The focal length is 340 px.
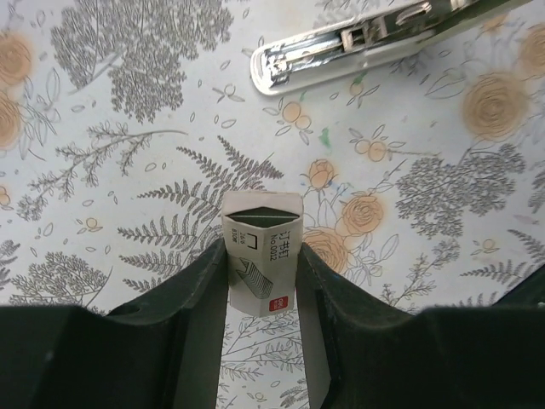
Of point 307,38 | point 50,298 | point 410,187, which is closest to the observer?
point 307,38

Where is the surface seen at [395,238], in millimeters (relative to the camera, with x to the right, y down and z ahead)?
(89, 21, 228)

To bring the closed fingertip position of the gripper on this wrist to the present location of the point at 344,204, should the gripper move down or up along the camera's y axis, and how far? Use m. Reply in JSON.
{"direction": "up", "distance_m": 0.020}

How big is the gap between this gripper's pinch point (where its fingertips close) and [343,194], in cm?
9.4

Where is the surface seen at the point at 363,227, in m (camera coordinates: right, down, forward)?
(0.066, 0.014, 0.227)

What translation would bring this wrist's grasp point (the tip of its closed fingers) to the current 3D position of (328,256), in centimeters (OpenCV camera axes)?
(4.5, 1.6, 8.2)

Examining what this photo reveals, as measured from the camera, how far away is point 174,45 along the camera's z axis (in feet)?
0.677

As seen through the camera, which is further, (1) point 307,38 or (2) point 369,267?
(2) point 369,267

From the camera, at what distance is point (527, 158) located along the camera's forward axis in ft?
0.705

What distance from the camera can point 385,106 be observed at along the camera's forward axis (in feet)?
0.691

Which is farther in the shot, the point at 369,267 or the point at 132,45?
the point at 369,267

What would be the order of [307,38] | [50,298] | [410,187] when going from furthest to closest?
[50,298] → [410,187] → [307,38]

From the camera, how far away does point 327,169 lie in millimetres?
220

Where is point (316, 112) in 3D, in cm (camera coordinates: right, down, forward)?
(3.2, -6.0, 21.3)

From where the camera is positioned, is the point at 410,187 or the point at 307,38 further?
the point at 410,187

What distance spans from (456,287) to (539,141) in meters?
0.110

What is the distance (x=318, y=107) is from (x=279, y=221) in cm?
11.9

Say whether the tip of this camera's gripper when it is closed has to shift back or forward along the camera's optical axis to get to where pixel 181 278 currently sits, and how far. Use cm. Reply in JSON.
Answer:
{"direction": "back", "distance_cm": 5.4}

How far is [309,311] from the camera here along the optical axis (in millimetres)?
72

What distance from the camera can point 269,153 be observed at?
8.59 inches

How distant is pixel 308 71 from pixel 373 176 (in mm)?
79

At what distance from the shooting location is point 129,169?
22.2 cm

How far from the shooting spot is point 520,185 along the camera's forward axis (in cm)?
21.8

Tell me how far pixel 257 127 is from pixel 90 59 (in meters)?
0.114

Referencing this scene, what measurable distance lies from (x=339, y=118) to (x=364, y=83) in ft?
0.086

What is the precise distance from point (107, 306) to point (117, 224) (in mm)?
63

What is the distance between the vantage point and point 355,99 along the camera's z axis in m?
0.210
